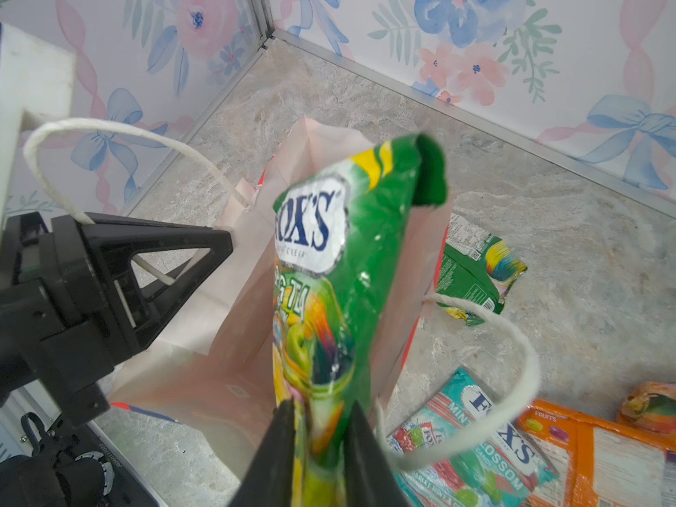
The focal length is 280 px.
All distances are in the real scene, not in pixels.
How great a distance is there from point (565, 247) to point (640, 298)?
0.345 feet

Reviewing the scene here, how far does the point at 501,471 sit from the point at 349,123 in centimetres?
51.8

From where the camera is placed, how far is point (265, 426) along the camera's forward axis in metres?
0.205

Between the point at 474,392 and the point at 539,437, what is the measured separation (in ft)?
0.261

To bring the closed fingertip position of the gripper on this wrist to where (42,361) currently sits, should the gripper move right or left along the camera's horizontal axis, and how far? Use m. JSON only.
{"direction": "left", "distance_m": 0.102}

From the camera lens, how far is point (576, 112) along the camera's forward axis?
1.488ft

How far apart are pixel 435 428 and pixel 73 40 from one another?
2.236 ft

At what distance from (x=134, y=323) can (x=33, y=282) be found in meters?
0.053

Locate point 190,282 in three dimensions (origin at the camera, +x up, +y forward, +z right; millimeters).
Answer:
(-17, 171, -93)

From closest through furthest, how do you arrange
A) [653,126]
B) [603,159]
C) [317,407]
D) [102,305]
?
[317,407] < [102,305] < [653,126] < [603,159]

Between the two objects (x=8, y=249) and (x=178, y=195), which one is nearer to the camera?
(x=8, y=249)

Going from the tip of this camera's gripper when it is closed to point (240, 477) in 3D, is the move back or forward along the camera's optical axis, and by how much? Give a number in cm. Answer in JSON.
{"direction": "forward", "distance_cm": 6.1}

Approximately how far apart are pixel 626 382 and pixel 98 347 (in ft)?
1.836

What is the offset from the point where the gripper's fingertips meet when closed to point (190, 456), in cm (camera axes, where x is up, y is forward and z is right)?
(-21.0, 28.1, -19.4)

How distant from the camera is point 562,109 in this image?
46.0 centimetres

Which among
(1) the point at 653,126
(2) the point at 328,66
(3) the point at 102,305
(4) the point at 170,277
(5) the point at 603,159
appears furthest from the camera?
(2) the point at 328,66

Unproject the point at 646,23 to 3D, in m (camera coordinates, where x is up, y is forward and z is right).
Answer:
(0.242, 0.347, 0.344)

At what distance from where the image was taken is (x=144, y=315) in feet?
0.488

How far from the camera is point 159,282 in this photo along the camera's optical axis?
0.174 metres

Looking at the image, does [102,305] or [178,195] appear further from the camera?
[178,195]

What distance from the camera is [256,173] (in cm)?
50.2

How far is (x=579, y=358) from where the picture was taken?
40.3cm

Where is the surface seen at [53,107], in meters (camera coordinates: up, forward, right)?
(0.052, 0.100, -0.108)

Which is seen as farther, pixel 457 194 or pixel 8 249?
pixel 457 194

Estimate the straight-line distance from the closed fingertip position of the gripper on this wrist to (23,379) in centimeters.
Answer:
13.0

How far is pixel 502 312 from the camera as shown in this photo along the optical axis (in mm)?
421

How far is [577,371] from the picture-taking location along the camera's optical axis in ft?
1.307
